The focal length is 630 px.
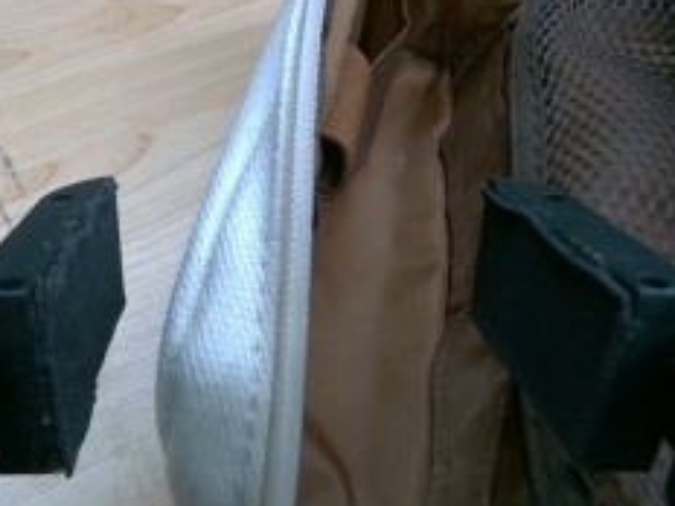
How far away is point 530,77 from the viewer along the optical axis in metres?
0.186

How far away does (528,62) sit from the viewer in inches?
7.49

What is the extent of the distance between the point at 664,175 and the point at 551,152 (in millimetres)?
25

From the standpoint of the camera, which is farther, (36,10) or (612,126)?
(36,10)

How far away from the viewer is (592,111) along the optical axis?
168mm

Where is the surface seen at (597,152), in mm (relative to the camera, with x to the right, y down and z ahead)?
(61, -24, 159)

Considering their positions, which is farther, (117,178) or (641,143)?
(117,178)

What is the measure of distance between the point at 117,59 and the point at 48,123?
4.2 cm

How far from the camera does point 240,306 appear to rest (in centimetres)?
7.0

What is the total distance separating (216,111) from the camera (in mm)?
221

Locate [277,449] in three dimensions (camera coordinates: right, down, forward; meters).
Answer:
(-0.007, 0.021, 0.068)

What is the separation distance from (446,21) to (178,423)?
20.5 centimetres

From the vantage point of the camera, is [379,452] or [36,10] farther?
[36,10]

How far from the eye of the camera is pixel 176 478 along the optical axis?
0.071 metres

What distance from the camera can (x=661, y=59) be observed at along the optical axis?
0.180 metres

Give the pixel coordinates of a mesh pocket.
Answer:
(644, 141)

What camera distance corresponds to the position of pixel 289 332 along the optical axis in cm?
6.8

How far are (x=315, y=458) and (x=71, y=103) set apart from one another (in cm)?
14.3
